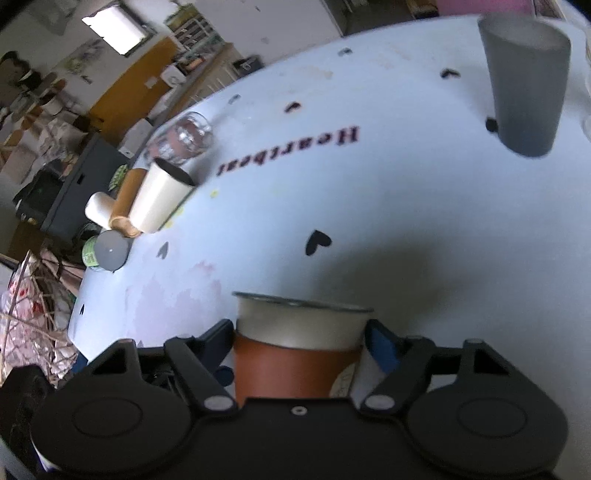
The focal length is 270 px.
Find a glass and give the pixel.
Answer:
[185,137]

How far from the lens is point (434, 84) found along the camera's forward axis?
0.847 ft

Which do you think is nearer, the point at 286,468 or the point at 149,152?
the point at 286,468

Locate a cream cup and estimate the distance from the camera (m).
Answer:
(163, 199), 0.366 m

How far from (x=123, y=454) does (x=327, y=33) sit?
3063mm

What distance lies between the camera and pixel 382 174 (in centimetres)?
24.0

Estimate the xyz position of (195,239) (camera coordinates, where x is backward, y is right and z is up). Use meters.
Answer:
(-0.341, -0.140, 0.022)

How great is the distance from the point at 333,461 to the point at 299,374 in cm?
7.7

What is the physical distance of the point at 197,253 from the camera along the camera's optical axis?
32.4cm

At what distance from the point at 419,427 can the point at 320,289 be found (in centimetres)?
17.7

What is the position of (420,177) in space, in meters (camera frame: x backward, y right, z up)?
(-0.218, 0.103, 0.068)

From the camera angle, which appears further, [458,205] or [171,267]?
[171,267]

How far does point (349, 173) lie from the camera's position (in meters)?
0.259

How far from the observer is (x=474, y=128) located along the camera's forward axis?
208 millimetres

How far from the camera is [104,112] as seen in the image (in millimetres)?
1707

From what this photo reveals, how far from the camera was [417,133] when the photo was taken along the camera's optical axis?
9.45 inches

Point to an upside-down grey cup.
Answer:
(525, 85)

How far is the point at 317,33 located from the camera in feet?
6.846

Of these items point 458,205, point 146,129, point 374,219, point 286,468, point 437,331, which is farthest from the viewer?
point 146,129

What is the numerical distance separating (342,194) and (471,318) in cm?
15.8
